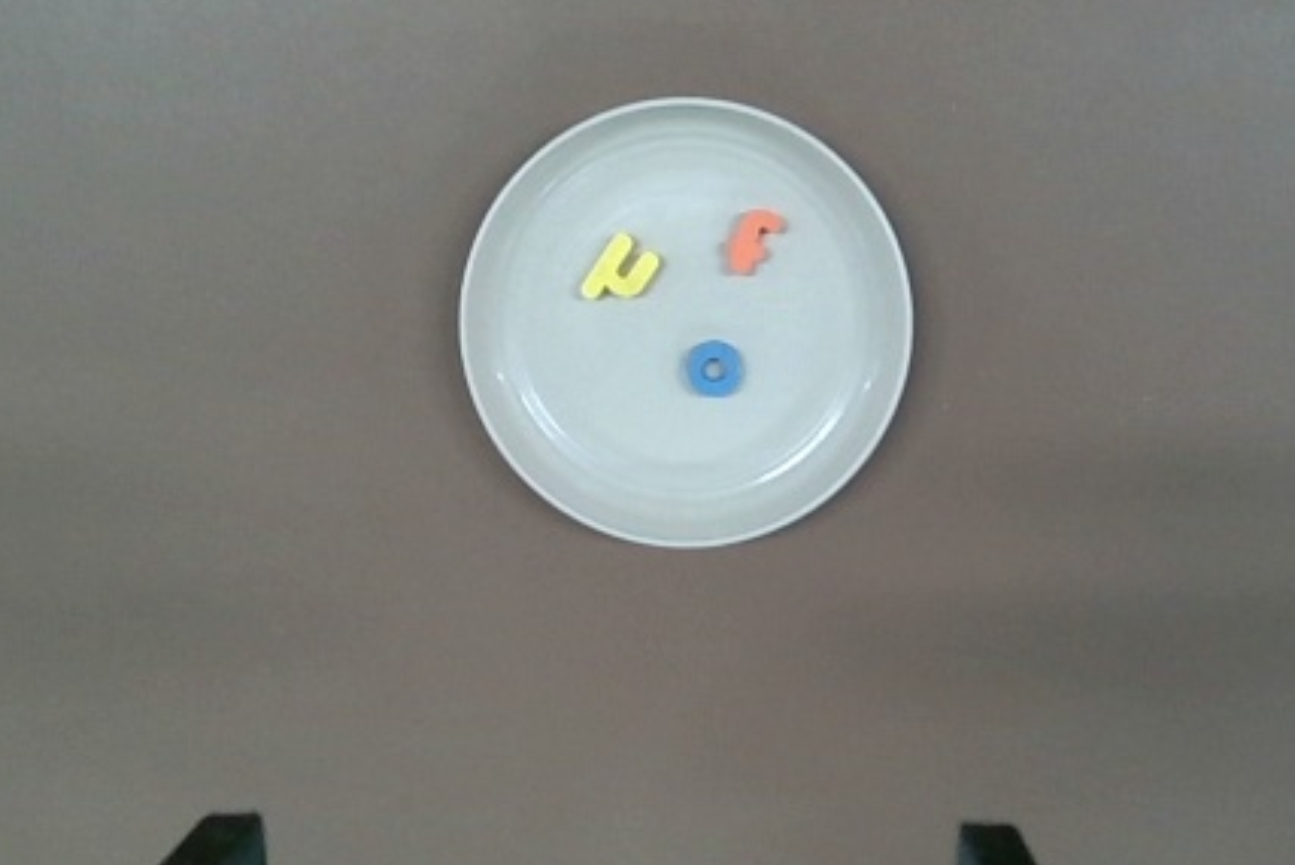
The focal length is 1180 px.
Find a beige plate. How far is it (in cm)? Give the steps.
Location: (635, 462)
Opposite edges: (459, 323), (914, 323)
Span in the image = 914 - 459 = 455 px
True span ≈ 20.0 cm
Distance from the camera = focal length · true span / span in the image = 1180 · 20.0 / 455 = 51.9 cm
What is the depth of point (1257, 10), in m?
0.51
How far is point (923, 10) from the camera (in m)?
0.51
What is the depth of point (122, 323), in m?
0.54
